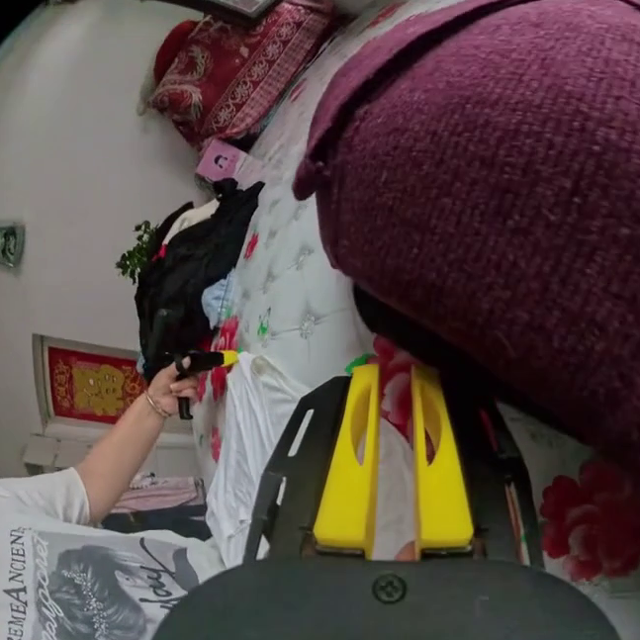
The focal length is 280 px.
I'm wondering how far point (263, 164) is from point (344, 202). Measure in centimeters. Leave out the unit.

117.3

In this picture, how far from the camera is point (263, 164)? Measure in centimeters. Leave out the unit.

112.9

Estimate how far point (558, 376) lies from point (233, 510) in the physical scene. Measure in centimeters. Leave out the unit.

65.3

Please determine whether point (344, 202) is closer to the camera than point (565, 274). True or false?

false

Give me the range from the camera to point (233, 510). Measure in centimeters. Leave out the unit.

51.0

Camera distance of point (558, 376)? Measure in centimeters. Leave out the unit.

6.7

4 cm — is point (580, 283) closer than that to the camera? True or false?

false

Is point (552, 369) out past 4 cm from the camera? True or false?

true

